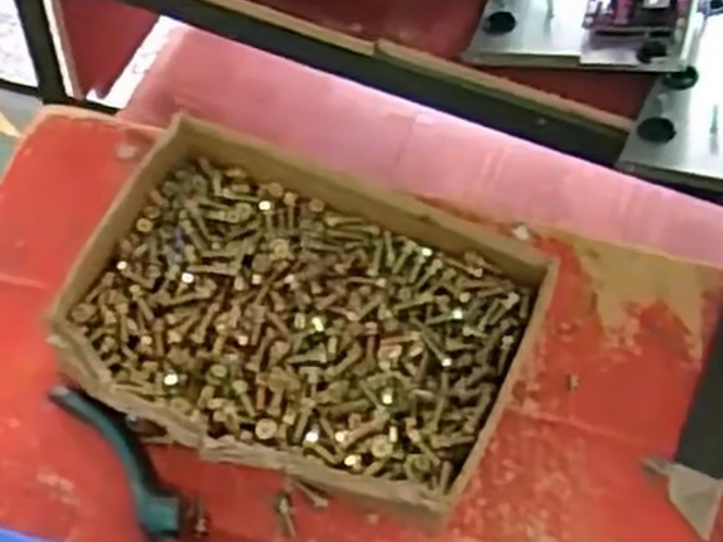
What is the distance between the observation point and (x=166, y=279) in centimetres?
50.6

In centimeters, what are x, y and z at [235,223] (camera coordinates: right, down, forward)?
(-6.6, -2.5, 53.3)

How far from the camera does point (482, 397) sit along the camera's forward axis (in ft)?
1.586

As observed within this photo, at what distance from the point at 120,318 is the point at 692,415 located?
0.938 feet

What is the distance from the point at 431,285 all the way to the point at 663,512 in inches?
6.12

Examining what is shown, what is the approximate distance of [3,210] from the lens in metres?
0.551

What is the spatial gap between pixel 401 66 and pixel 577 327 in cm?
44.3

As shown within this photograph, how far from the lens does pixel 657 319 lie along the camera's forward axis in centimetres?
54.3

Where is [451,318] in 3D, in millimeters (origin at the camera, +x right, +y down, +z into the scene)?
(45, 23, 508)

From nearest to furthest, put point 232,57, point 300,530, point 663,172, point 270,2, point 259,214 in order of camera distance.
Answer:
point 300,530
point 259,214
point 663,172
point 270,2
point 232,57

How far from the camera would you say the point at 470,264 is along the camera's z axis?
52.2cm

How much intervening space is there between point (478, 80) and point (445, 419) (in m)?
0.485

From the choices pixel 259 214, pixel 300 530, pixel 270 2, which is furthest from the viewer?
pixel 270 2

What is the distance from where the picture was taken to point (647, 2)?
829 millimetres

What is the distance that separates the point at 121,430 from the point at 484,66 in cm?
52.2

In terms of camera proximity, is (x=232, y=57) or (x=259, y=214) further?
(x=232, y=57)

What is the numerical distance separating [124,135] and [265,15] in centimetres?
36.8

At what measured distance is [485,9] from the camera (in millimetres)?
904

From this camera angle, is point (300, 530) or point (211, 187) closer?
point (300, 530)

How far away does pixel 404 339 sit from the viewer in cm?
50.0

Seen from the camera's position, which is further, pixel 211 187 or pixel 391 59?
pixel 391 59

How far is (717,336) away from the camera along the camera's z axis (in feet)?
1.758

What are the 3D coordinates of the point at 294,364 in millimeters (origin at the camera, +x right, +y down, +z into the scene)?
(-33, 45, 495)
